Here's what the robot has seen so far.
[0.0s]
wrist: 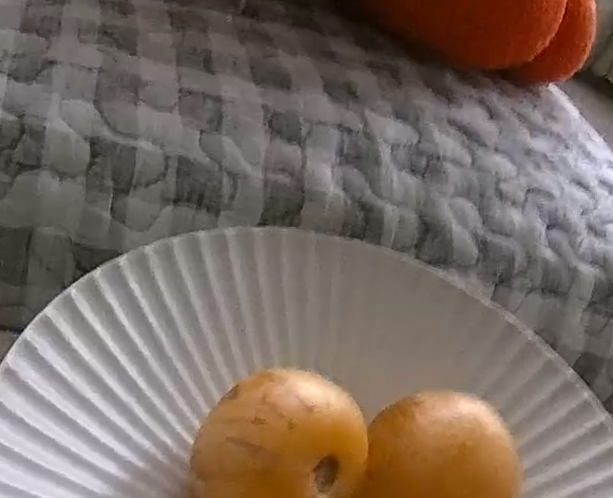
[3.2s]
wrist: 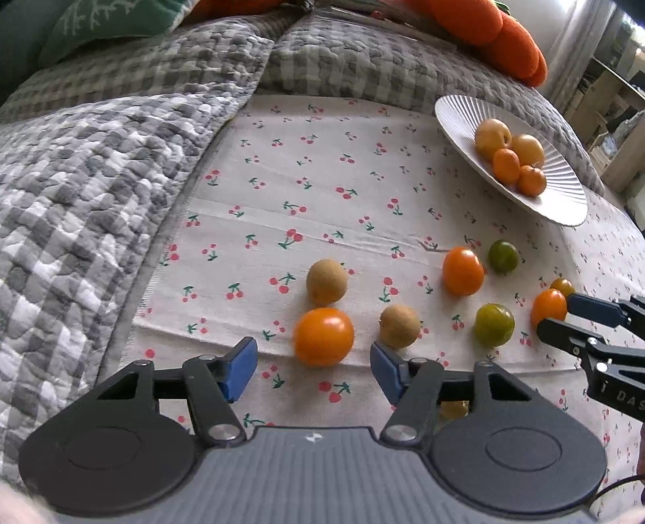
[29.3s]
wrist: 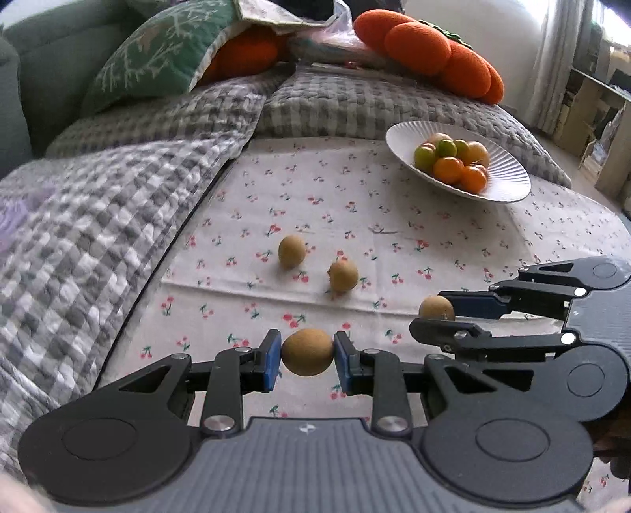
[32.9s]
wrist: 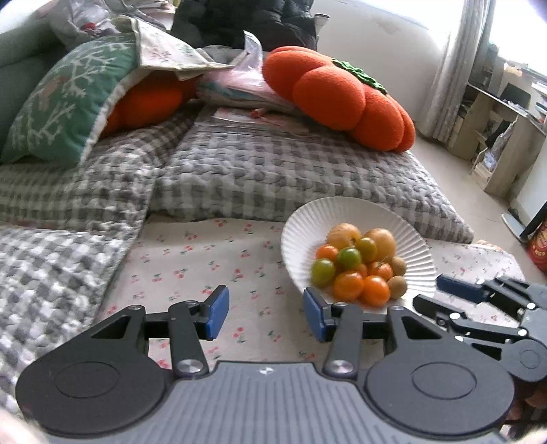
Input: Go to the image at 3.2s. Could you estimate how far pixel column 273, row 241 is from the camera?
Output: 20.9 cm
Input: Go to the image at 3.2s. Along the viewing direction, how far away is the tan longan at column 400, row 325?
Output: 16.5 cm
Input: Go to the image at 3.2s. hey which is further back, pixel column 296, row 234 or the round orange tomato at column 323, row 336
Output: pixel column 296, row 234
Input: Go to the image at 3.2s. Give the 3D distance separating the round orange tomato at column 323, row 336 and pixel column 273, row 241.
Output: 8.4 cm
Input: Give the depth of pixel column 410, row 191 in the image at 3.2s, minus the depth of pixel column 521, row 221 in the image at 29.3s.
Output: -6.0 cm
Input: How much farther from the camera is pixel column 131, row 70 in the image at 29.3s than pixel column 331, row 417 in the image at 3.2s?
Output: 22.0 cm
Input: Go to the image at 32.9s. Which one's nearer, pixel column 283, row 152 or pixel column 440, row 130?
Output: pixel column 283, row 152
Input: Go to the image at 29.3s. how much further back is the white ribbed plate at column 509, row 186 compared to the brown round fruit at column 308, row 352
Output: 17.5 cm
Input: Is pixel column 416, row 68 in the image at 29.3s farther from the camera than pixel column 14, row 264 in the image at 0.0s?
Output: yep
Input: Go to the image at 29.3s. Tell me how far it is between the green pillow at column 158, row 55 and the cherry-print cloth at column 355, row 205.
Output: 43.6 cm
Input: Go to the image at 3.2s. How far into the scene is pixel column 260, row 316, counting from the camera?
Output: 18.0 cm
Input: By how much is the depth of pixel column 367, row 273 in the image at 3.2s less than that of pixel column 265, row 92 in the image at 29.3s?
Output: 30.4 cm
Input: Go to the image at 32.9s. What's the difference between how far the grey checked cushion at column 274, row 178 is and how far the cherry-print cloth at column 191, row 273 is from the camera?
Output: 5.7 cm
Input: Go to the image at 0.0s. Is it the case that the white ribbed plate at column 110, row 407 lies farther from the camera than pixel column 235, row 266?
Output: nope
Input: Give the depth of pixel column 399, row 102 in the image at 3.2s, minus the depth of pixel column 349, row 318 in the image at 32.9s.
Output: 22.8 cm
